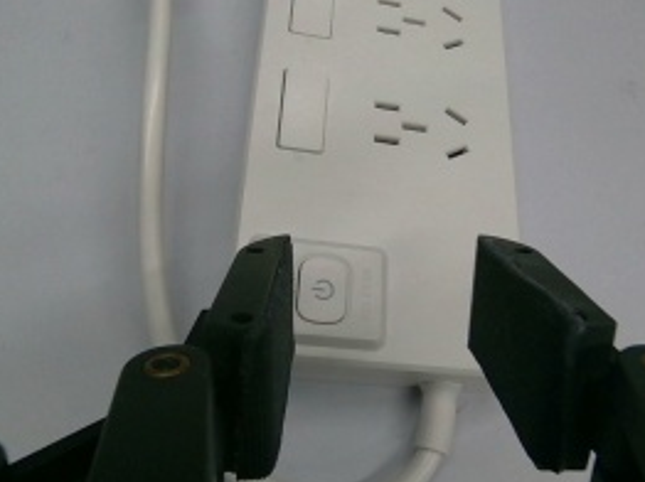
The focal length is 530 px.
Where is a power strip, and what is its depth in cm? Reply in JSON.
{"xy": [380, 158], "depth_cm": 16.4}
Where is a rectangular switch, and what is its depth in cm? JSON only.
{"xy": [306, 84], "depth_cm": 16.8}
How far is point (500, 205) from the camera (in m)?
0.167
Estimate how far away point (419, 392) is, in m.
0.166
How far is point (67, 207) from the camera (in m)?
0.165
